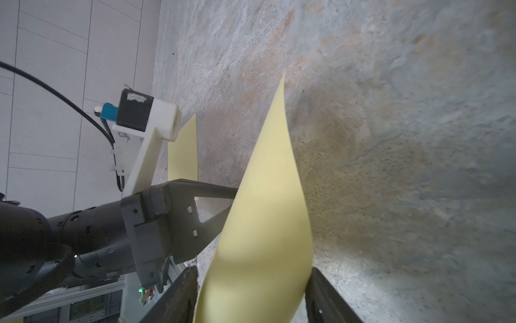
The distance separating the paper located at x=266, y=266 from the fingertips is 2 centimeters.
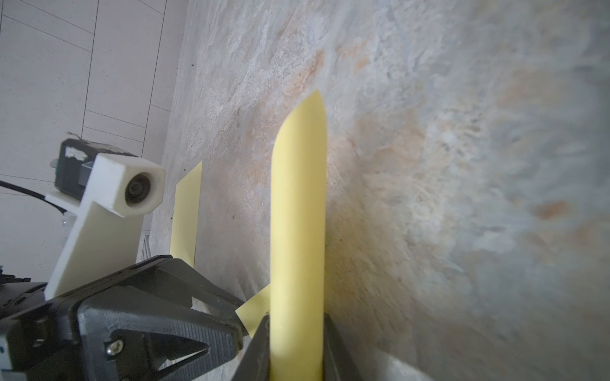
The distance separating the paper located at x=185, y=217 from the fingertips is 26 centimeters.
